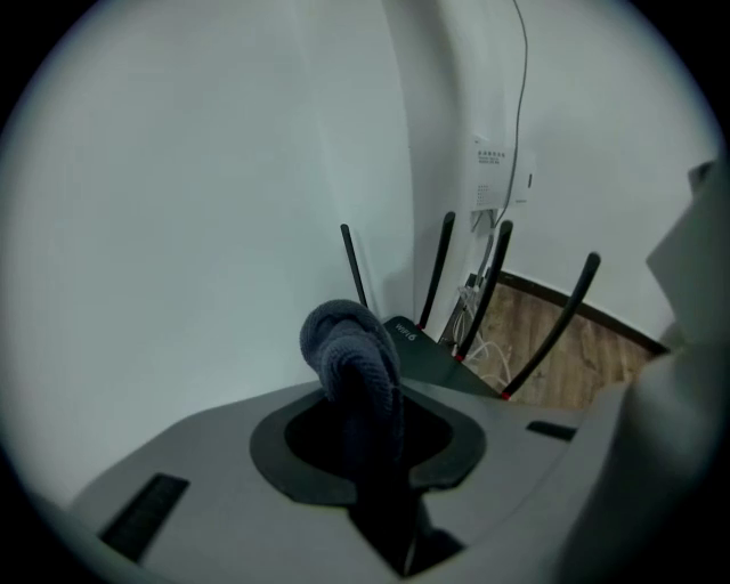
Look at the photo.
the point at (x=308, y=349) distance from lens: 3.8 in
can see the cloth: Yep
